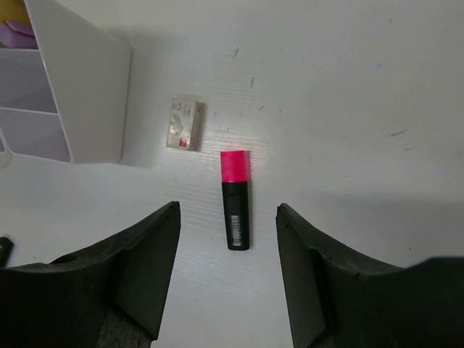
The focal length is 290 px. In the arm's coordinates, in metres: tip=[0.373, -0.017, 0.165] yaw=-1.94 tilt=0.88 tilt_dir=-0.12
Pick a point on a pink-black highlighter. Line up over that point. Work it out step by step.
Pink-black highlighter: at (234, 161)
Going straight down, the gripper lands at: (276, 186)
Error right in the picture ≈ -0.040 m
Error up in the picture ≈ 0.026 m
Picture right, in the arm's axes = (cos(yaw), sin(yaw)) = (cos(-1.94), sin(-1.94)) = (-0.361, -0.933)
Picture up, in the arm's axes = (-sin(yaw), cos(yaw)) = (0.933, -0.361)
Move = error right · picture right + error up · picture up = -0.040 · (-0.361, -0.933) + 0.026 · (0.933, -0.361) = (0.039, 0.028) m
Target = tip + move = (0.373, -0.017) + (0.039, 0.028) = (0.412, 0.011) m
Length of the move = √(0.039² + 0.028²) = 0.048 m
Lined up before the move (within 0.02 m)? 0.048 ≥ 0.02, so no
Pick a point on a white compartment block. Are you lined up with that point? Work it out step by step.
White compartment block: at (63, 90)
Going straight down, the gripper lands at: (276, 186)
Error right in the picture ≈ -0.180 m
Error up in the picture ≈ 0.090 m
Picture right, in the arm's axes = (cos(yaw), sin(yaw)) = (cos(-1.94), sin(-1.94)) = (-0.361, -0.933)
Picture up, in the arm's axes = (-sin(yaw), cos(yaw)) = (0.933, -0.361)
Move = error right · picture right + error up · picture up = -0.180 · (-0.361, -0.933) + 0.090 · (0.933, -0.361) = (0.149, 0.135) m
Target = tip + move = (0.373, -0.017) + (0.149, 0.135) = (0.522, 0.118) m
Length of the move = √(0.149² + 0.135²) = 0.201 m
Lined up (within 0.02 m)? 0.201 ≥ 0.02, so no
